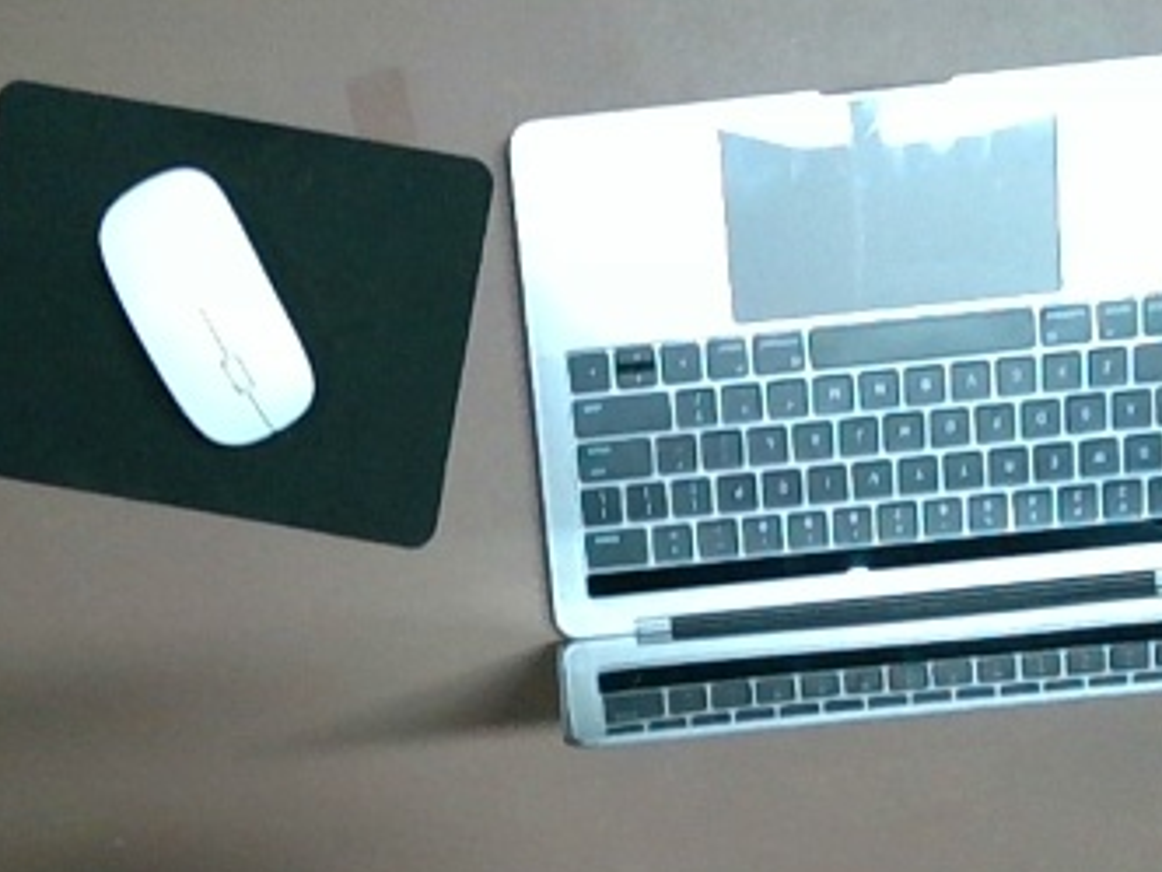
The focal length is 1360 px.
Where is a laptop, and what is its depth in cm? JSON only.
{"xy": [897, 365], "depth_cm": 55.3}
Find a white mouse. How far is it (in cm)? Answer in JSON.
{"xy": [183, 267], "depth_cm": 53.6}
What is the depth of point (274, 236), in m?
0.56
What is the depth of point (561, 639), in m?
0.58
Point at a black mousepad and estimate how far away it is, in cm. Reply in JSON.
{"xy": [362, 225], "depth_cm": 55.4}
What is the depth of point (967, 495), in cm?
56.1
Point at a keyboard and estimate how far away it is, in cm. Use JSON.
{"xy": [768, 453], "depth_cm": 55.9}
